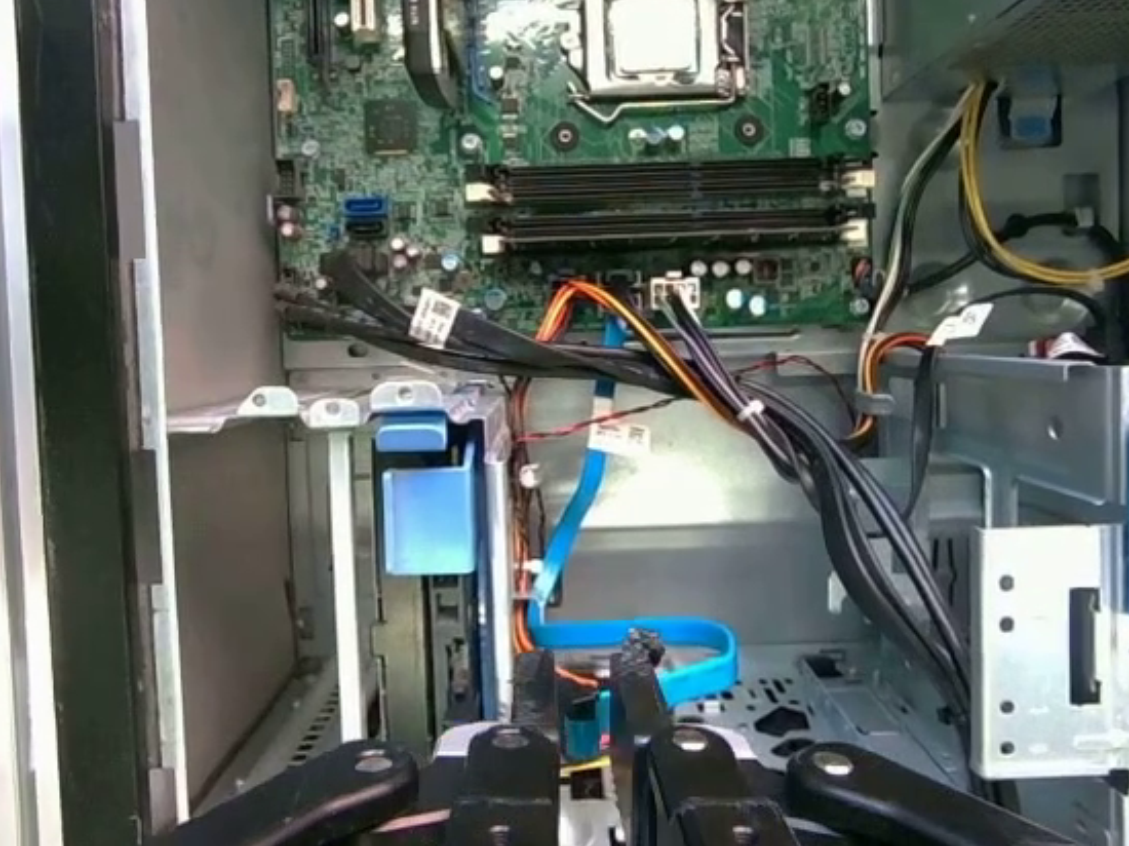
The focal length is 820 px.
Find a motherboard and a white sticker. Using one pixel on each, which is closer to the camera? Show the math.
Motherboard: at (557, 74), depth ~ 33.2 cm
White sticker: at (438, 311), depth ~ 26.4 cm
Depths: 26.4 < 33.2
Answer: white sticker
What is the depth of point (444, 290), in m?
0.334
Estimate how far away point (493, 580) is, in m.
0.210
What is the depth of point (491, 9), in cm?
33.2
